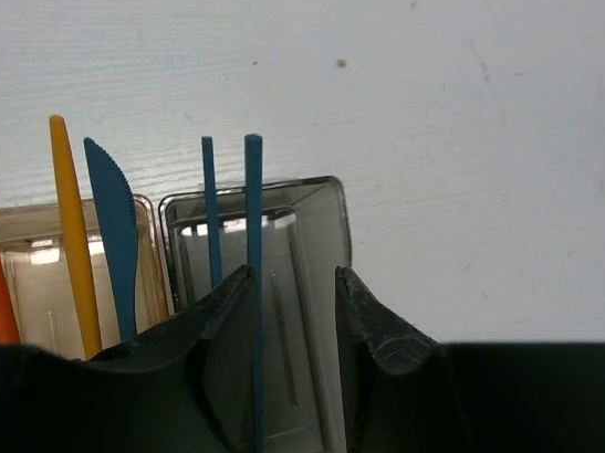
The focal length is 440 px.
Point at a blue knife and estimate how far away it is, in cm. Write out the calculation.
Pixel: (112, 223)
Endpoints: (104, 150), (135, 316)
Apparent size = √((135 - 104)² + (316 - 150)²) = 169 px
Actual size ≈ 7.0 cm
Depth = focal length · actual size / apparent size = 440 · 7.0 / 169 = 18.2 cm
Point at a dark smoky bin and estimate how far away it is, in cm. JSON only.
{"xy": [320, 240], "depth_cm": 25.9}
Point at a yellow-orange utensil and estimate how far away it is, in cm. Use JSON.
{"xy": [72, 223], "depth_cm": 16.0}
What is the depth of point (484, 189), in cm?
29.9
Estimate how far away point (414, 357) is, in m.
0.074
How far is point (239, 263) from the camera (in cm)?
24.3
